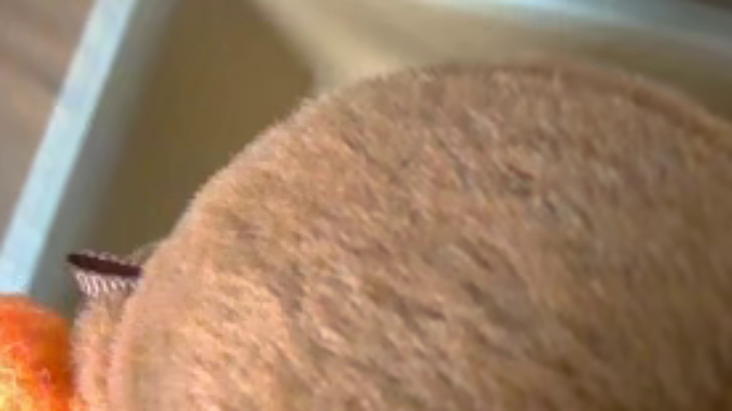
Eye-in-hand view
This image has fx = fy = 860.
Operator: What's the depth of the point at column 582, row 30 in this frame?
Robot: Approx. 14.8 centimeters.
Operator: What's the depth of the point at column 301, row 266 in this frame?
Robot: Approx. 6.3 centimeters.
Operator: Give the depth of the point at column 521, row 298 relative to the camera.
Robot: Approx. 5.7 centimeters.
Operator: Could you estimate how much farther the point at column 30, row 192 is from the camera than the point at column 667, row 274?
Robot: Approx. 21.8 centimeters.
